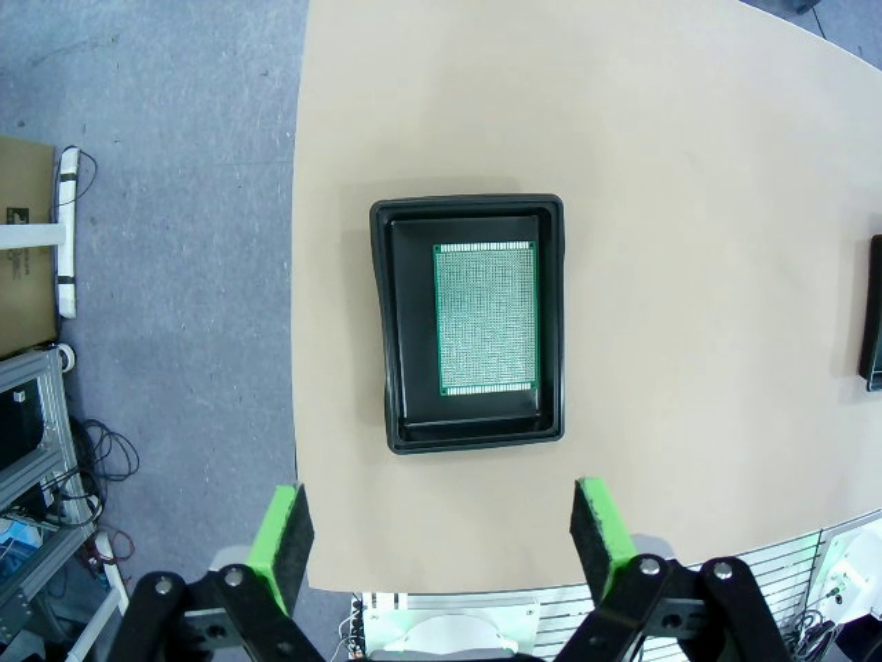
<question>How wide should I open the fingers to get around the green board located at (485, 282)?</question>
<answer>8.0 centimetres.</answer>
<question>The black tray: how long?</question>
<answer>18.9 centimetres.</answer>
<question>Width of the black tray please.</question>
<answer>13.1 centimetres.</answer>
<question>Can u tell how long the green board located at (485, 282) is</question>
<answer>12.0 centimetres.</answer>
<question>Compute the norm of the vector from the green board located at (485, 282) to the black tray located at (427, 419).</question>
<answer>12.0 centimetres.</answer>
